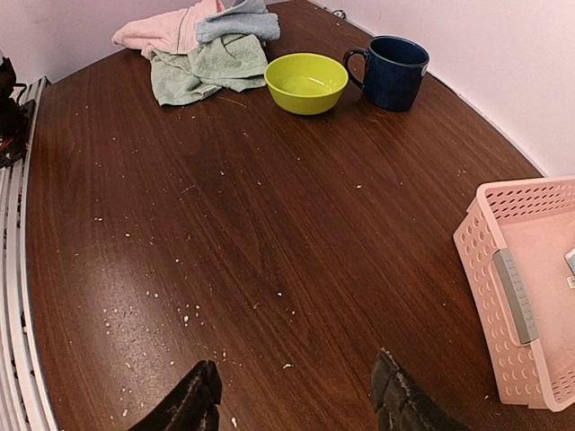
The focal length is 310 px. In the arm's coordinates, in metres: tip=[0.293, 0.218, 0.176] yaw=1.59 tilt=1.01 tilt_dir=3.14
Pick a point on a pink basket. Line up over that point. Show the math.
Pink basket: pixel (514, 238)
Going straight down, the gripper lands at: (291, 388)
Error right in the image ≈ 0.267 m
Error up in the image ≈ 0.134 m
Image right, in the arm's axes = (cos(yaw), sin(yaw)) = (cos(1.59), sin(1.59)) = (-0.019, 1.000)
Image up, in the arm's axes = (-sin(yaw), cos(yaw)) = (-1.000, -0.019)
Move = error right × image right + error up × image up = 0.267 × (-0.019, 1.000) + 0.134 × (-1.000, -0.019) = (-0.139, 0.264) m
Goal = tip + move = (0.293, 0.218) + (-0.139, 0.264) = (0.154, 0.482) m
Distance to move = √((-0.139)² + 0.264²) = 0.298 m
Lined up to begin with (within 0.02 m)? 0.298 ≥ 0.02, so no
